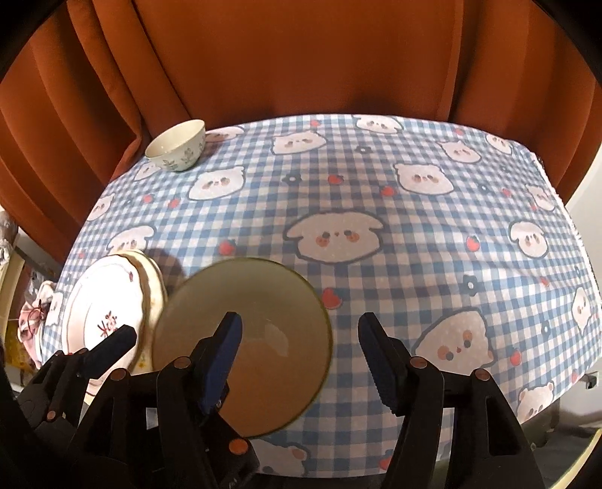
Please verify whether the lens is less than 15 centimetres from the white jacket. I don't see the white jacket anywhere in the frame.
